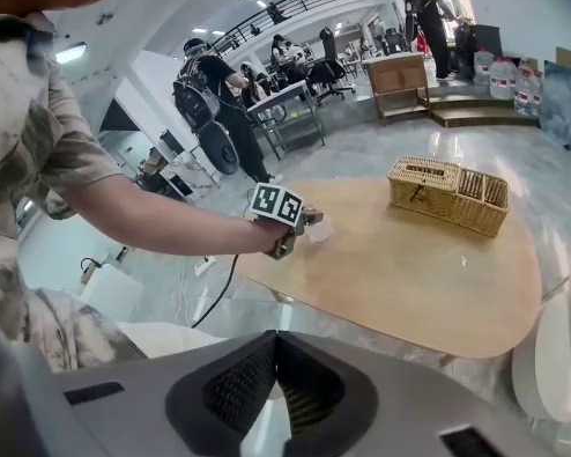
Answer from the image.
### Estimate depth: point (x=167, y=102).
Somewhere near 246.7 centimeters.

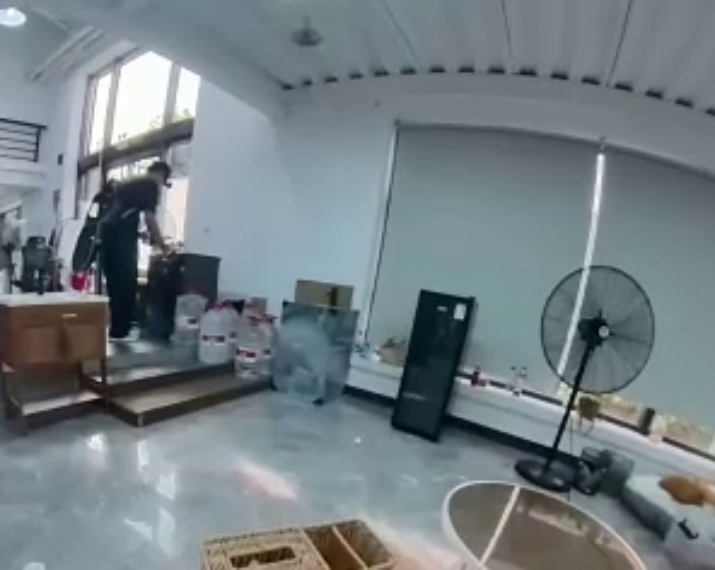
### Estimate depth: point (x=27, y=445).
Somewhere near 139.3 centimeters.

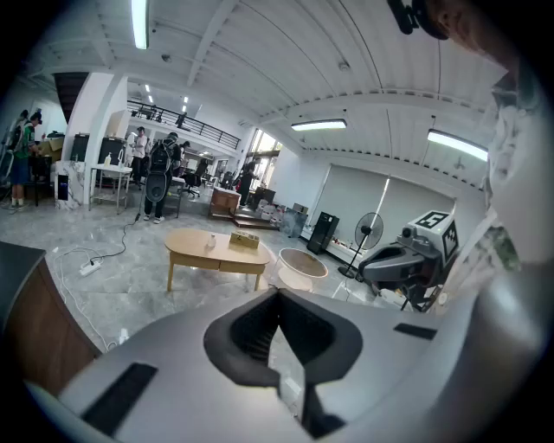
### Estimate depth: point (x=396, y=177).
Somewhere near 272.5 centimeters.

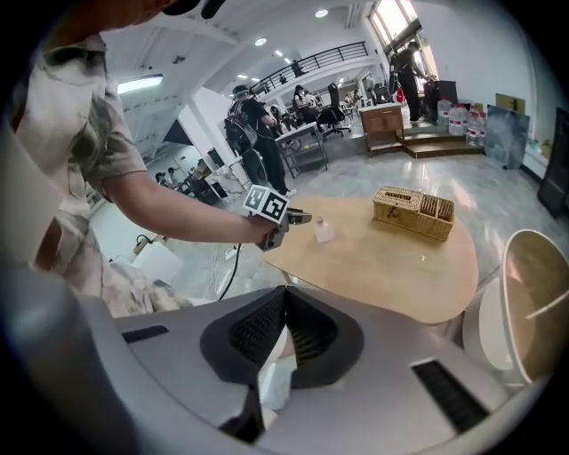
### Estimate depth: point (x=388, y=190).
Somewhere near 47.6 centimeters.

